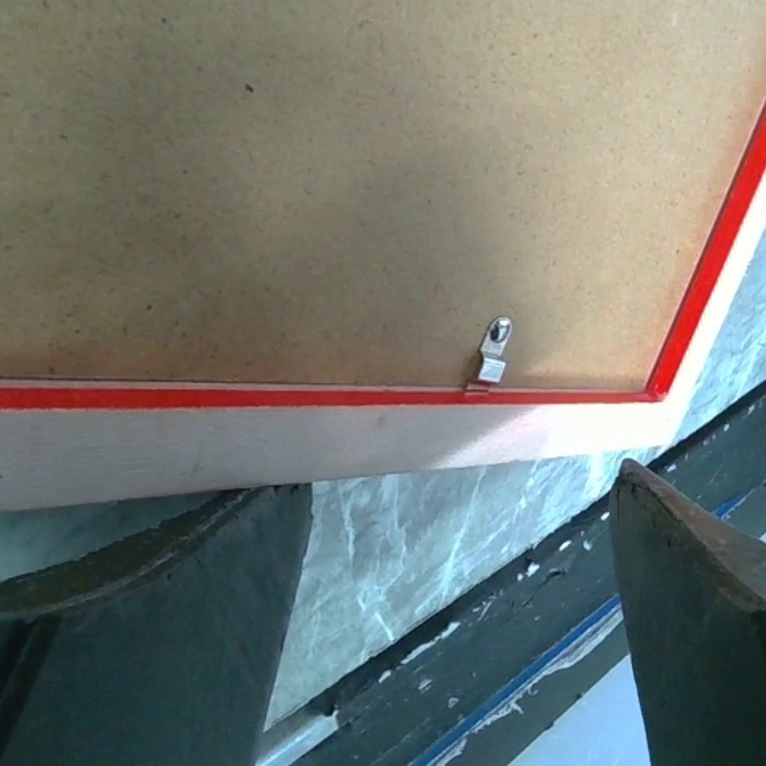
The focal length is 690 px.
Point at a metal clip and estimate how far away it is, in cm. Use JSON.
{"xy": [500, 331], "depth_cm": 17.0}
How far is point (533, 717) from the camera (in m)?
0.29
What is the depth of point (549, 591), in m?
0.26
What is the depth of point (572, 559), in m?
0.26
